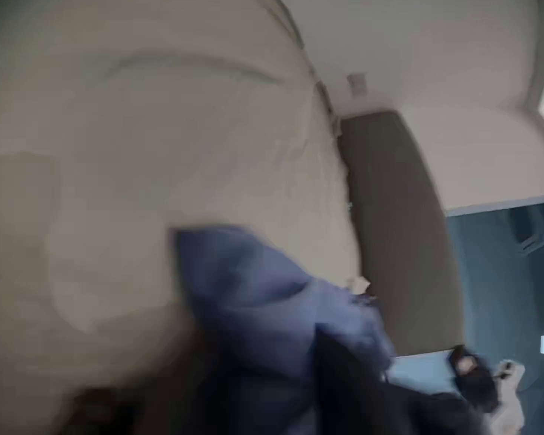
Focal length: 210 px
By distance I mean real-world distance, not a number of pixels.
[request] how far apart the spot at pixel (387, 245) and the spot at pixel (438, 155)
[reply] Looks like 85.2 cm.
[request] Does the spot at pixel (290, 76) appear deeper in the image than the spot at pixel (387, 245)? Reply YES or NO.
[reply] NO
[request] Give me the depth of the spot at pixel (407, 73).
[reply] 98.3 cm.
